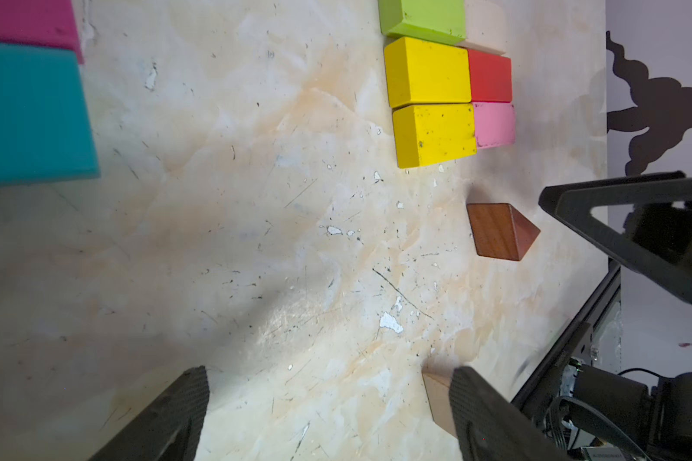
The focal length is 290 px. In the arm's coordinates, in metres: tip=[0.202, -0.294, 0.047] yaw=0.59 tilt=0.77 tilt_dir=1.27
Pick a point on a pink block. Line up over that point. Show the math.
Pink block: pixel (494, 116)
Spot straight below the gripper: (275, 347)
Error right in the picture ≈ 0.157 m
Error up in the picture ≈ 0.115 m
Picture right, in the arm's axes = (cos(yaw), sin(yaw)) = (cos(0.59), sin(0.59)) = (0.831, 0.556)
Picture up, in the arm's axes = (-sin(yaw), cos(yaw)) = (-0.556, 0.831)
Move = error right · picture right + error up · picture up = 0.157 · (0.831, 0.556) + 0.115 · (-0.556, 0.831) = (0.067, 0.183) m
New position = tip + move = (0.202, -0.294) + (0.067, 0.183) = (0.269, -0.111) m
Distance to move = √(0.067² + 0.183²) = 0.195 m
Lined up to begin with (within 0.02 m)? 0.195 ≥ 0.02, so no
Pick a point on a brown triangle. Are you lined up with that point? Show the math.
Brown triangle: pixel (526, 232)
Spot straight below the gripper: (275, 347)
Error right in the picture ≈ 0.176 m
Error up in the picture ≈ 0.040 m
Picture right, in the arm's axes = (cos(yaw), sin(yaw)) = (cos(0.59), sin(0.59)) = (0.831, 0.556)
Picture up, in the arm's axes = (-sin(yaw), cos(yaw)) = (-0.556, 0.831)
Move = error right · picture right + error up · picture up = 0.176 · (0.831, 0.556) + 0.040 · (-0.556, 0.831) = (0.124, 0.131) m
New position = tip + move = (0.202, -0.294) + (0.124, 0.131) = (0.326, -0.163) m
Distance to move = √(0.124² + 0.131²) = 0.180 m
Lined up (within 0.02 m)? 0.180 ≥ 0.02, so no
